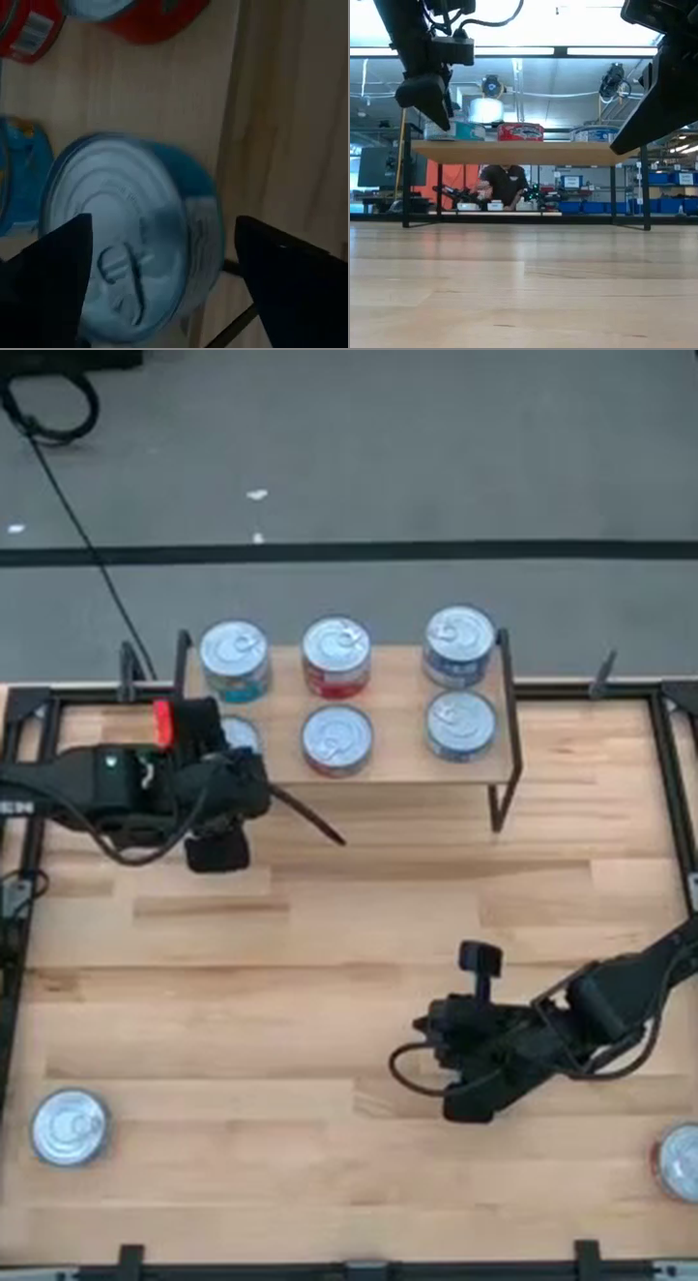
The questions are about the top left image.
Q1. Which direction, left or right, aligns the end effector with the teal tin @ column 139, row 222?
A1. left

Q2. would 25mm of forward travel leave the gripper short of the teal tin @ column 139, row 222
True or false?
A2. false

